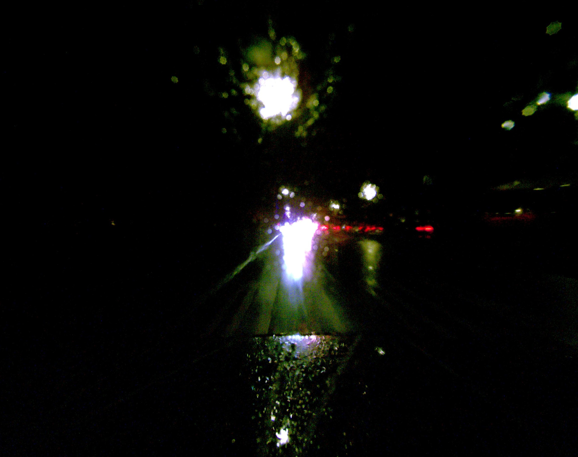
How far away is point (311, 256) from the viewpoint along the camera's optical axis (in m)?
11.3

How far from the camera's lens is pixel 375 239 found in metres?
18.6

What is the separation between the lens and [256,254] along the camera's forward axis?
11688 mm

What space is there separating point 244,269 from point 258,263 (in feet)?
3.99

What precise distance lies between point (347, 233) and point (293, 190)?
34.2 ft

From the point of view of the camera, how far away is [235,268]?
7903 mm

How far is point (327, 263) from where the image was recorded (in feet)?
30.0

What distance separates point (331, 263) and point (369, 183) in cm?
7825

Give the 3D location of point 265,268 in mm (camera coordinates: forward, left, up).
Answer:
(8338, 915, -1544)

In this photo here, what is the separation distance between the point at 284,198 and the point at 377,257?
39.5 meters

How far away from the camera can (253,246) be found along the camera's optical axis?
14.9m

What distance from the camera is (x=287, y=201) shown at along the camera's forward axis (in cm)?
4917

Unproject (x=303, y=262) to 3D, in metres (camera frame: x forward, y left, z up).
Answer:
(9.53, -0.65, -1.52)

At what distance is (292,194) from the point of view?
29860 mm

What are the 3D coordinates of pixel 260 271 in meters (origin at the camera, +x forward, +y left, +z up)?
(7.89, 1.05, -1.55)

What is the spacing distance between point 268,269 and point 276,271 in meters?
0.63

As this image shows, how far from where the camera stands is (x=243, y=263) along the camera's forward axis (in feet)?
28.9
